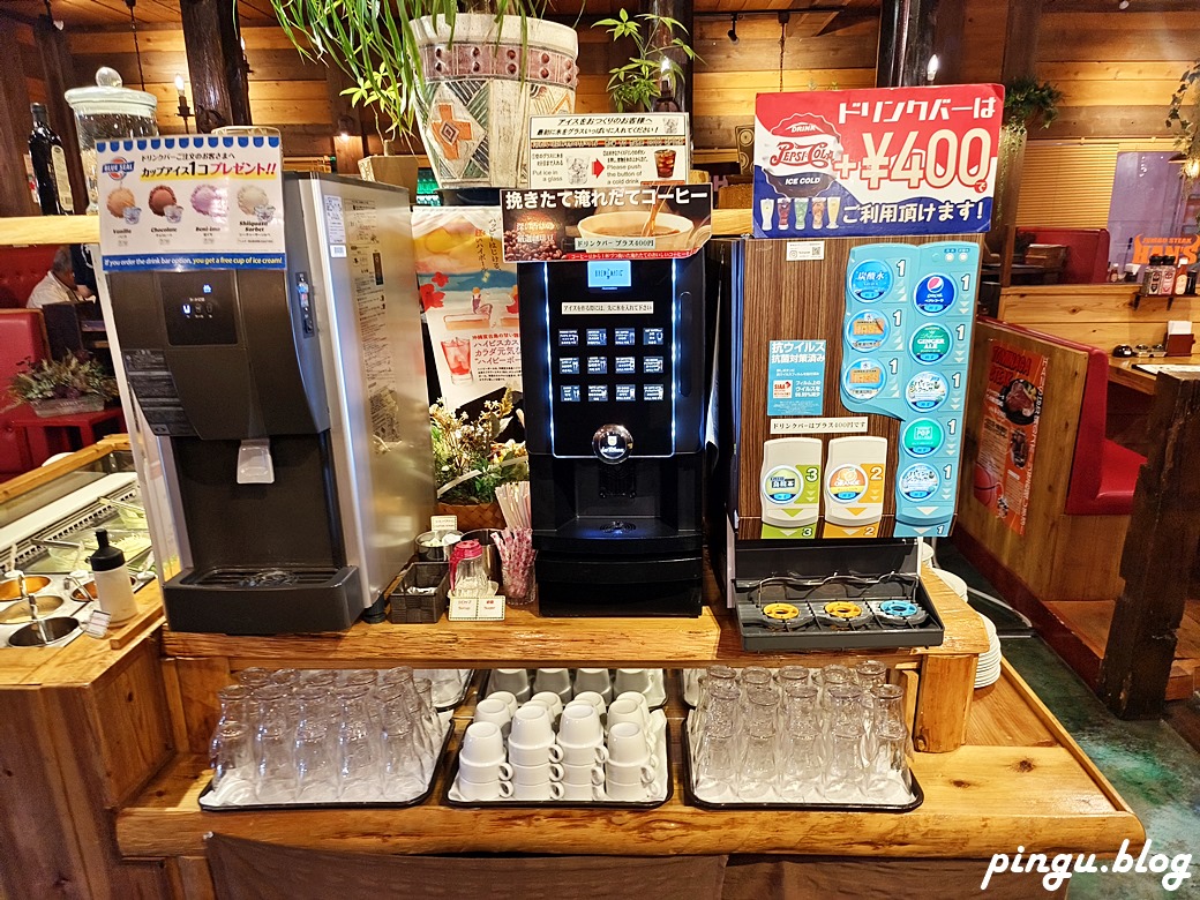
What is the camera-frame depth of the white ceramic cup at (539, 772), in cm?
146.6
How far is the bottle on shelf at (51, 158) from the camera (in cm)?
156.9
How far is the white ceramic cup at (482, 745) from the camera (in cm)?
146.9
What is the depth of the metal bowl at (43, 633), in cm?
158.2
